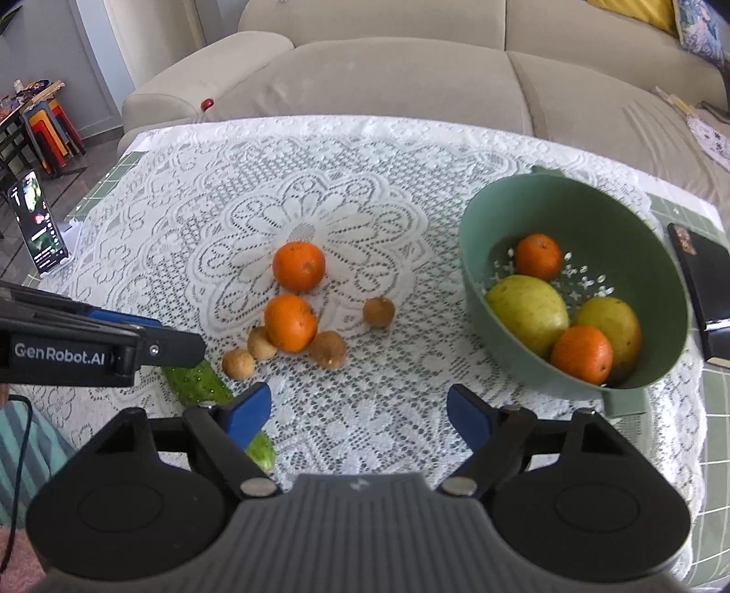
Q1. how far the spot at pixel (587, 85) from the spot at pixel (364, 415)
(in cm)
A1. 92 centimetres.

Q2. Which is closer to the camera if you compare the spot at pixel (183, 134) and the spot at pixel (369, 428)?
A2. The spot at pixel (369, 428).

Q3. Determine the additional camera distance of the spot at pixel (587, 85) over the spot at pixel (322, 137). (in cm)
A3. 11 centimetres.

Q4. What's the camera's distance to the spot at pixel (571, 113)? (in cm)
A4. 51 centimetres.

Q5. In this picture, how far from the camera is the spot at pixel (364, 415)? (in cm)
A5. 24 centimetres.

